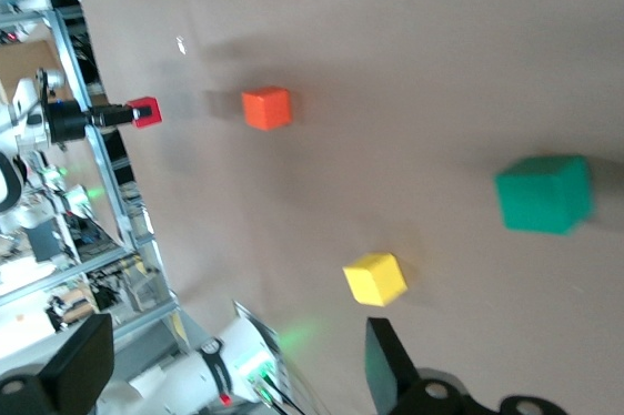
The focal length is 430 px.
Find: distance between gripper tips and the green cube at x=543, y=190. 271 millimetres
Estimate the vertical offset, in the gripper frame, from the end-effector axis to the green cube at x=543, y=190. 26 millimetres up
